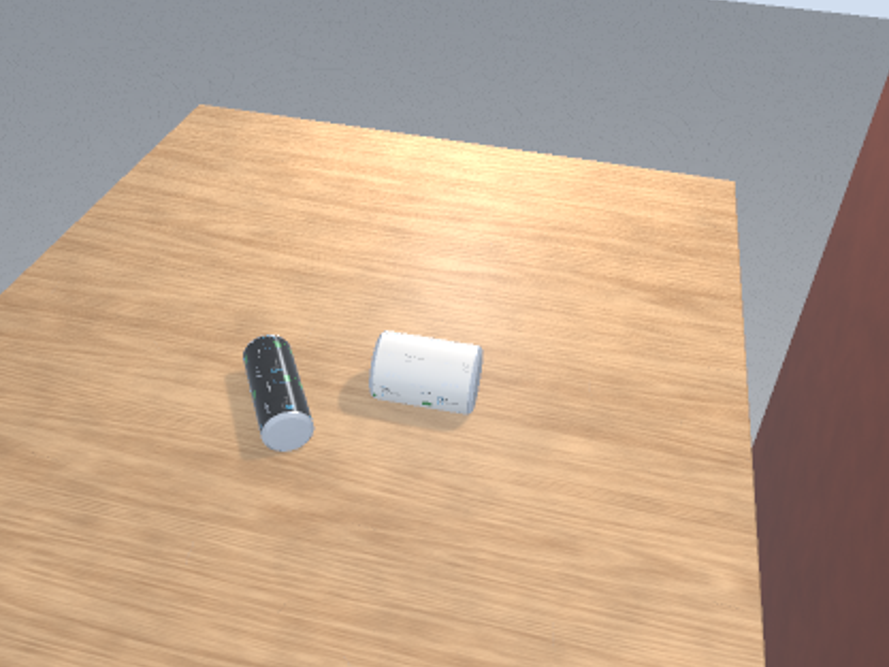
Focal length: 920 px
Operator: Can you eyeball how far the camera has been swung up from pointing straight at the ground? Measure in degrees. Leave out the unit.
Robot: 52
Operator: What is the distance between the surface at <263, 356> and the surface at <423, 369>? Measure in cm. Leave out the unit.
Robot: 17.0
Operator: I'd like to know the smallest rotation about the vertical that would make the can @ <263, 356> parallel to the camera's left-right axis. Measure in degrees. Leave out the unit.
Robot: 72
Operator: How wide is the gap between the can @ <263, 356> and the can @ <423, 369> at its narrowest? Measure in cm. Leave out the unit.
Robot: 6.7
